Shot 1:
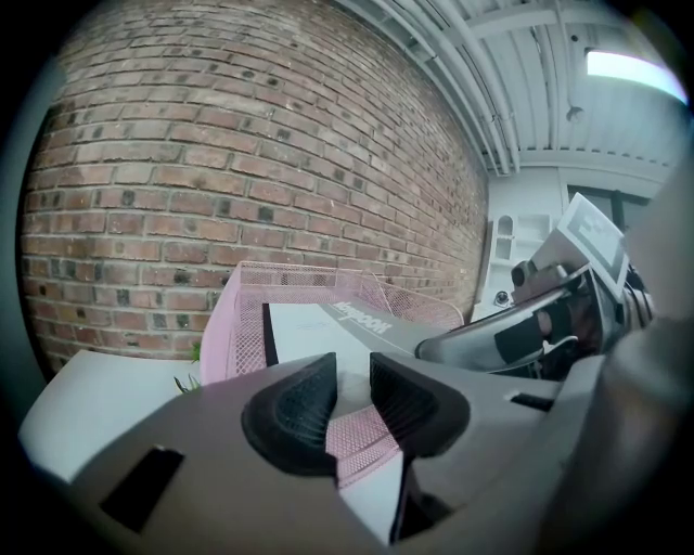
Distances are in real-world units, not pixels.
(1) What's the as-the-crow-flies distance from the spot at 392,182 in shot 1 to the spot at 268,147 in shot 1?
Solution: 0.472 meters
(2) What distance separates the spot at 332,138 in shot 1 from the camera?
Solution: 0.423 meters
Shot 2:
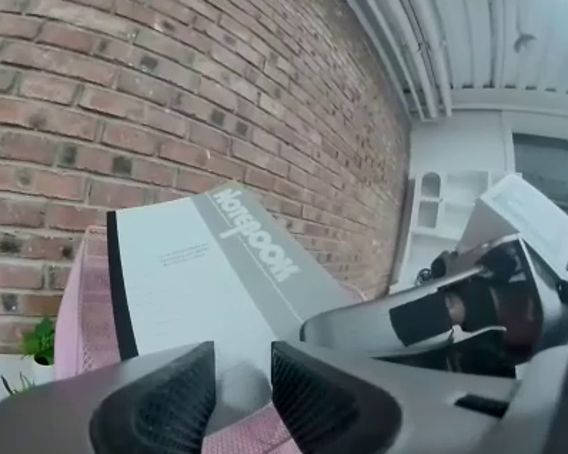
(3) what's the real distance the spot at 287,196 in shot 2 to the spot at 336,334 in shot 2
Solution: 0.637 meters
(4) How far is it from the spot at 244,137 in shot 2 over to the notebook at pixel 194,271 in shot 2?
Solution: 0.504 meters
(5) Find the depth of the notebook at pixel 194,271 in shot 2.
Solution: 0.130 meters
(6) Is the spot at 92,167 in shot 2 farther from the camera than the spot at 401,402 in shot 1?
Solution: Yes
